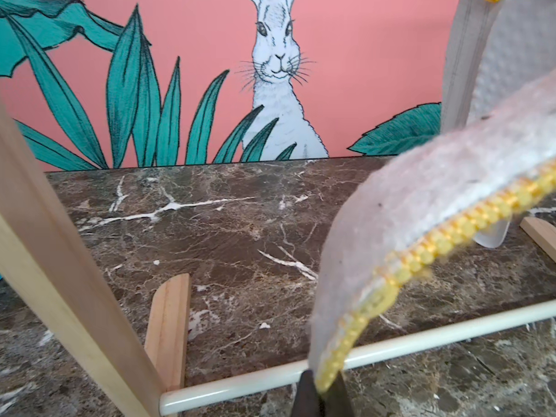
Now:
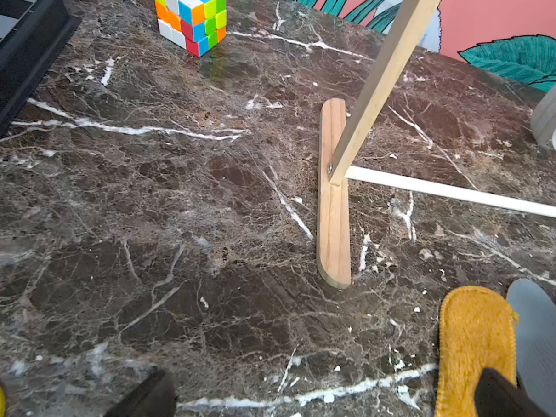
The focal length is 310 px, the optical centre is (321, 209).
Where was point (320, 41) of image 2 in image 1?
[171, 202]
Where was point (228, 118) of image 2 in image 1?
[3, 376]
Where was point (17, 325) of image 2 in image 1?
out of view
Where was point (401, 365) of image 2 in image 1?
out of view
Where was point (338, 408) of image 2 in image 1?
out of view
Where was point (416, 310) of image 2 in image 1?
out of view
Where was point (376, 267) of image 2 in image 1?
out of view
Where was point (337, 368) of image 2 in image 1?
out of view
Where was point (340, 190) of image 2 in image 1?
out of view
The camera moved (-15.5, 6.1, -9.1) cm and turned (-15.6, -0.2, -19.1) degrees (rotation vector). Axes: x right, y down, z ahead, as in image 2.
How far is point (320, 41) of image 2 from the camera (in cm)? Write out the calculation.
Match in image 1: (171, 202)
Lens distortion: small, but non-square pixels can throw off triangulation
Depth: about 45.6 cm
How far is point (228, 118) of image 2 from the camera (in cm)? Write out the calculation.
Match in image 1: (3, 376)
Lens distortion: small, but non-square pixels can throw off triangulation
Depth: about 33.9 cm
